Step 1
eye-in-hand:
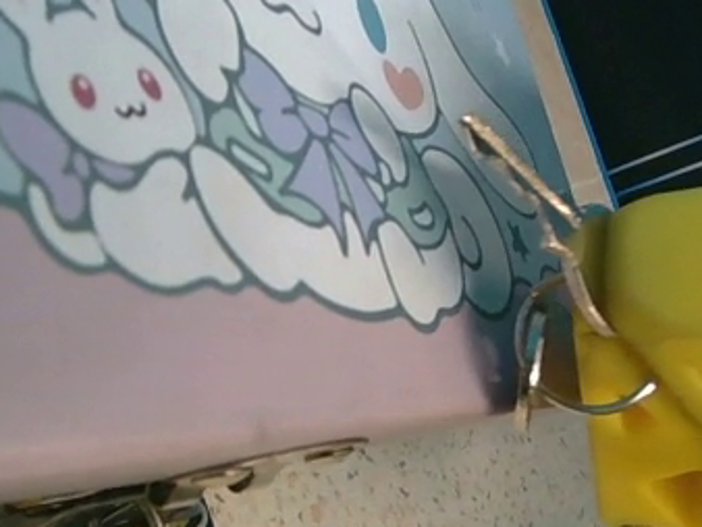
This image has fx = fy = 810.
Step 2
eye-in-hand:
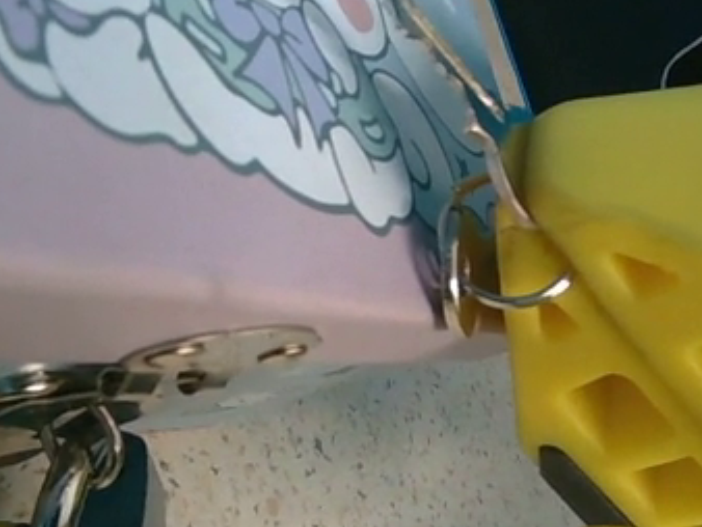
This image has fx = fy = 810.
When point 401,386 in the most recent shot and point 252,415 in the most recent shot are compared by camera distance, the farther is point 401,386 in the most recent shot.
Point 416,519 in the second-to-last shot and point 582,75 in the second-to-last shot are 52.0 cm apart.
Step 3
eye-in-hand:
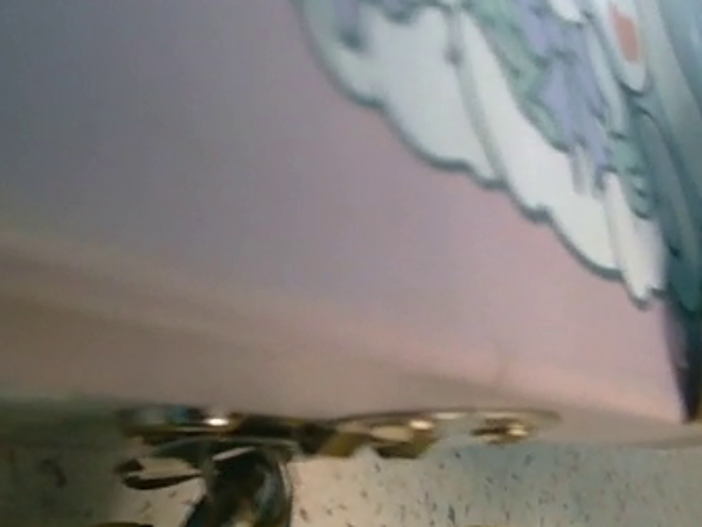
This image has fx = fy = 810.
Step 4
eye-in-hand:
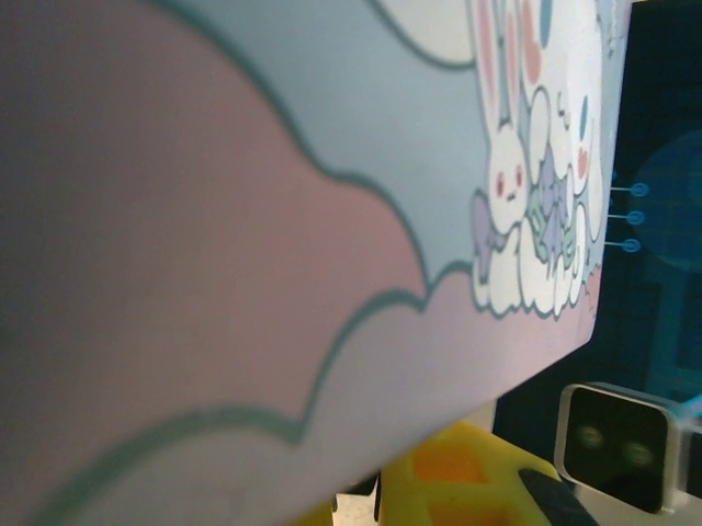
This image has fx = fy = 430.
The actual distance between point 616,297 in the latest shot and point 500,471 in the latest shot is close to 59.7 cm.
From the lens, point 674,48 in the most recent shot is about 54.3 cm away.
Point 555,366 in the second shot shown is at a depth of 9.4 cm.
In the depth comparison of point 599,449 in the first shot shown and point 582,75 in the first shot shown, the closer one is point 599,449 in the first shot shown.
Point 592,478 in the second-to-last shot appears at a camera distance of 27.3 cm.
